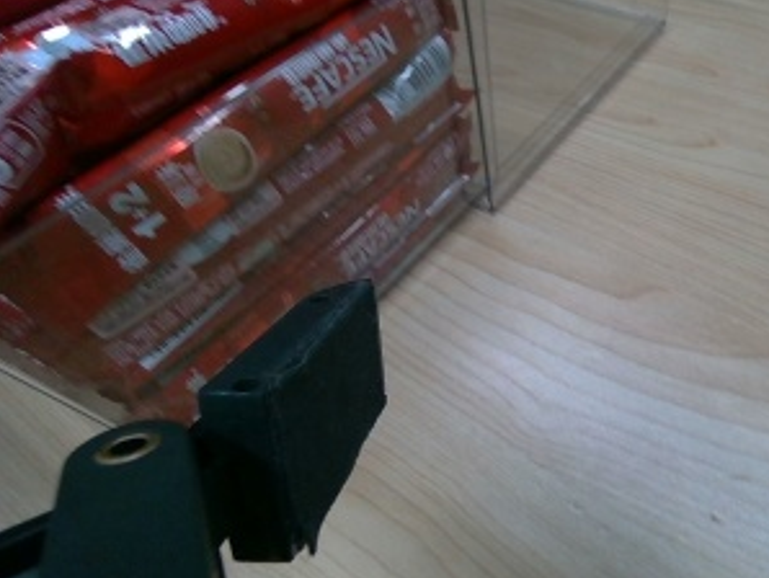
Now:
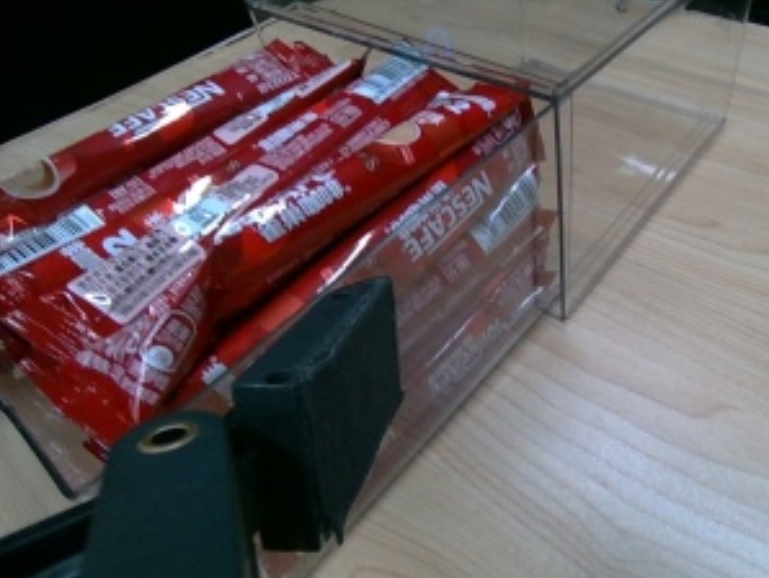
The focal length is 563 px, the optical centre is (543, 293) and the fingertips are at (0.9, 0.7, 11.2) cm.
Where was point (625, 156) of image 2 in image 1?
[559, 58]
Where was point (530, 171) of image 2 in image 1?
[441, 38]
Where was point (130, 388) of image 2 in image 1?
out of view
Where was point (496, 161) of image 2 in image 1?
[398, 16]
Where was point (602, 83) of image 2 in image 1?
out of view
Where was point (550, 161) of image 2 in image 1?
[463, 31]
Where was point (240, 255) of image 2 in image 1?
[95, 78]
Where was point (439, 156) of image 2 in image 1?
[332, 1]
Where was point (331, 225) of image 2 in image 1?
[207, 61]
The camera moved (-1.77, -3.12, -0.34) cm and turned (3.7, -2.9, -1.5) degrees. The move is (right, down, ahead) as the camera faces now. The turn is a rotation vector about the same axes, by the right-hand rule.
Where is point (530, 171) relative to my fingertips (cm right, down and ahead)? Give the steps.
Same point in image 1: (441, 38)
Lens distortion: small
Corrected for the turn = (441, 38) rotated by (-3.7, 2.9, 1.5) degrees = (478, 80)
Parallax in y = 80 - 171 = -91 px
Pixels from centre = 80 - 293 = -213 px
Depth = (focal length * move down - pixels from centre * move ahead) / parallax = (563 * (-3.12) - (-213) * (-0.34)) / (-91) = (-1756.56 - 72.42) / (-91) = -1828.98 / (-91) = 20.1 cm
Right of the camera = (x - centre x) * depth / focal length = (530 - 543) * 20.1 / 563 = -0.5 cm
Down from the camera = (y - centre y) * depth / focal length = (171 - 293) * 20.1 / 563 = -4.4 cm
Offset = (right, down, depth) - fingertips = (-0.5, -4.4, 20.1) - (0.9, 0.7, 11.2) = (-1.4, -5.1, 8.9) cm
Would closing now pinch that exact spot? no
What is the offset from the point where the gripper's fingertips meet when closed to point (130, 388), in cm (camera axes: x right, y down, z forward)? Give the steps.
Same point in image 1: out of view, so can't triangulate
Depth ≈ 11.0 cm
Right of the camera = (x - centre x) * depth / focal length = (130 - 543) * 11.0 / 563 = -8.1 cm
Down from the camera = (y - centre y) * depth / focal length = (388 - 293) * 11.0 / 563 = 1.9 cm
Offset = (right, down, depth) - fingertips = (-8.1, 1.9, 11.0) - (0.9, 0.7, 11.2) = (-9.0, 1.2, -0.2) cm
Would closing now pinch that exact spot? no
